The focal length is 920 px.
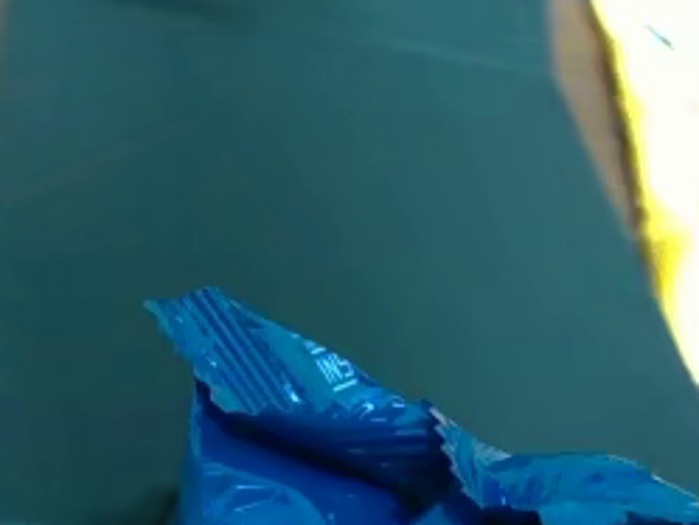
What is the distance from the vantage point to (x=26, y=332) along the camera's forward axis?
26.2cm

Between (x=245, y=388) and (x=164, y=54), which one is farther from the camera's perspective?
(x=164, y=54)

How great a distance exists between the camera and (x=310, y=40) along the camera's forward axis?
0.314 meters

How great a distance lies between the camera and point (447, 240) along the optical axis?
26.9 centimetres

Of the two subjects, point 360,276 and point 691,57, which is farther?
point 691,57

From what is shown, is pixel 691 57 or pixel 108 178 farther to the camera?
pixel 691 57

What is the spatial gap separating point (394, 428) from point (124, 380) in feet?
0.644

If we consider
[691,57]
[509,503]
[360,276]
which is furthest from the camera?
[691,57]

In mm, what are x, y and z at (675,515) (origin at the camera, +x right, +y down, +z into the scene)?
(25, 20, 71)

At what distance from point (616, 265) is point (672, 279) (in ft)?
0.173

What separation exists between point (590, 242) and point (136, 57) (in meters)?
0.155

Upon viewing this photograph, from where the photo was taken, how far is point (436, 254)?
0.265 metres

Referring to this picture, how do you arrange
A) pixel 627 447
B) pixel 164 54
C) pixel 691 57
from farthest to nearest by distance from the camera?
pixel 691 57 > pixel 164 54 > pixel 627 447

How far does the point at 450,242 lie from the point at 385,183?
28 mm

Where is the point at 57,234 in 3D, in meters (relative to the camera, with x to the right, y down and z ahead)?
(-0.085, -0.008, 0.268)

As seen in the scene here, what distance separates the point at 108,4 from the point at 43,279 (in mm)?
92

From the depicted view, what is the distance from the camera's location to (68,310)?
265 mm

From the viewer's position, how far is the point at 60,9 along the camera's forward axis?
28.5 cm

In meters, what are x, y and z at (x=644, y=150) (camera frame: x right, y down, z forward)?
(0.111, -0.042, 0.337)

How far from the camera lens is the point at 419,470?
8.2 centimetres

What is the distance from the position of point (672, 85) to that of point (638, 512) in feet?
0.986

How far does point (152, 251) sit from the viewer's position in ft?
0.880

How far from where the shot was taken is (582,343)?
258mm
